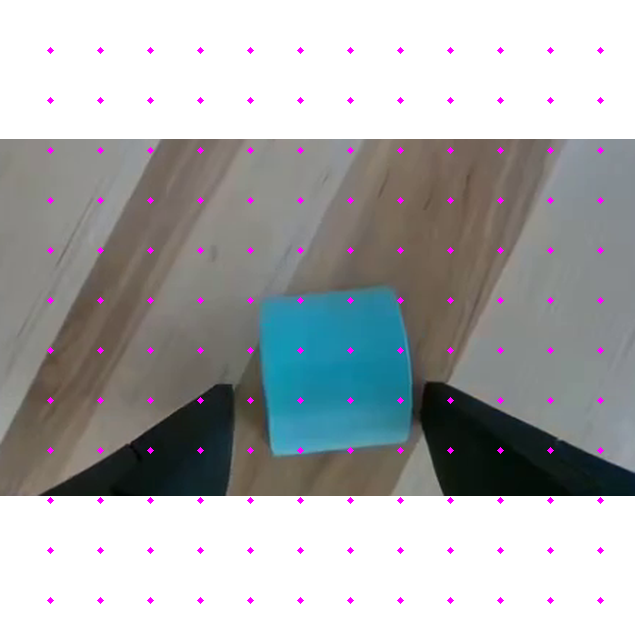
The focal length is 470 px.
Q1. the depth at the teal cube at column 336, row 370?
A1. approximately 3.8 inches

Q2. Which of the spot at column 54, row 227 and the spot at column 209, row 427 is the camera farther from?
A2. the spot at column 54, row 227

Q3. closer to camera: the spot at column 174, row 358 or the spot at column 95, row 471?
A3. the spot at column 95, row 471

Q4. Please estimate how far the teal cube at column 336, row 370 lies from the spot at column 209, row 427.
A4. approximately 1.1 inches

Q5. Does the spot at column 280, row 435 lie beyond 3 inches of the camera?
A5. yes

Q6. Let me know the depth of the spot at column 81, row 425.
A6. approximately 4.2 inches

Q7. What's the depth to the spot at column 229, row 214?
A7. approximately 4.4 inches

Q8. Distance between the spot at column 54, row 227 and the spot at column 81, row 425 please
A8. approximately 1.9 inches

